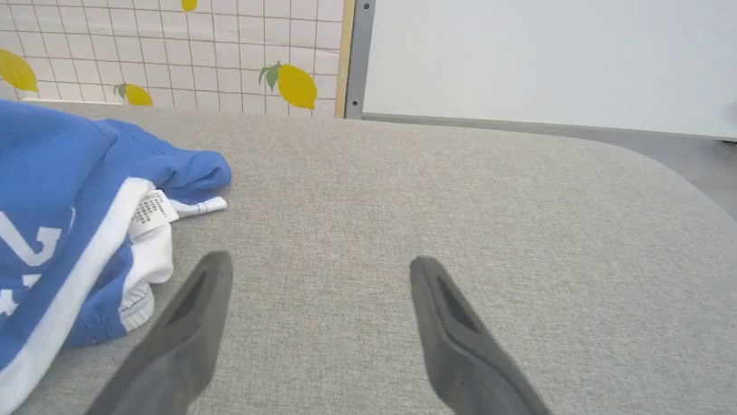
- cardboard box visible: no
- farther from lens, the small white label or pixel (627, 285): pixel (627, 285)
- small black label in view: no
